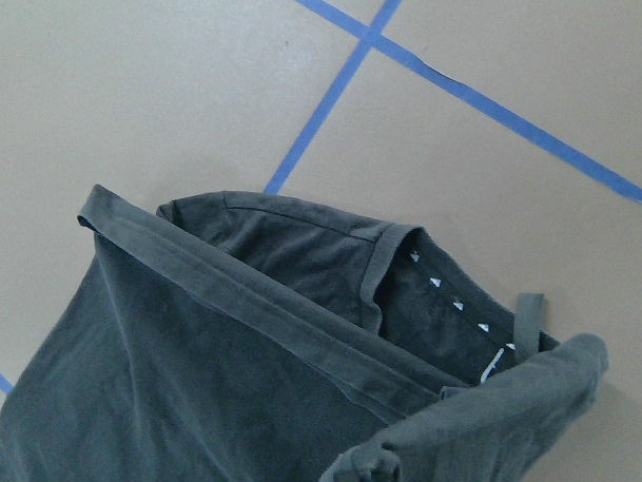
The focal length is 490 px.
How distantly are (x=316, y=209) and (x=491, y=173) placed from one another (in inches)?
4.61

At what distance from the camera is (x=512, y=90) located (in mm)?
313

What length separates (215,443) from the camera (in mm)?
334

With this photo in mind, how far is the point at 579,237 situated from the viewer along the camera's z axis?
0.30 meters

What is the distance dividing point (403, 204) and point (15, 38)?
36.9 cm

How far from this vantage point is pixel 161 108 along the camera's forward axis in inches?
15.00

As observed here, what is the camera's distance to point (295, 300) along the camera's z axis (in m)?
0.32

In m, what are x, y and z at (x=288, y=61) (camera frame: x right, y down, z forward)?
(-0.024, -0.131, 0.355)

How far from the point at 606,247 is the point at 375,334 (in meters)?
0.15

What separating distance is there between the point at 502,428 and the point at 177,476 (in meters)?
0.23

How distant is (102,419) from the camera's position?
367 millimetres

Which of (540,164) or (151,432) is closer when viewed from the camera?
(540,164)

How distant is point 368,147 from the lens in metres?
0.34

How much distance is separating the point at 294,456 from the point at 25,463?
0.23m

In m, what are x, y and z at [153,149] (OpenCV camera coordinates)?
(-0.131, -0.072, 0.380)

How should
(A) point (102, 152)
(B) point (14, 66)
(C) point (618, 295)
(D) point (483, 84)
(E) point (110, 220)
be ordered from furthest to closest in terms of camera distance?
(B) point (14, 66) → (A) point (102, 152) → (E) point (110, 220) → (D) point (483, 84) → (C) point (618, 295)

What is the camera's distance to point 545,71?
0.31 metres

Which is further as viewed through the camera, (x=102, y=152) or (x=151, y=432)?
(x=102, y=152)

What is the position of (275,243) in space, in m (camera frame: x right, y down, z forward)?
(-0.032, 0.001, 0.340)

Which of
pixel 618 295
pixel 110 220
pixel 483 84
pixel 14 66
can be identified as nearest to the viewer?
pixel 618 295

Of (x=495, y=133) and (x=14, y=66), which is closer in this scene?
(x=495, y=133)

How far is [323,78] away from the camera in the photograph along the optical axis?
13.66 inches

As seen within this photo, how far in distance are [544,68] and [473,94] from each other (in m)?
0.04
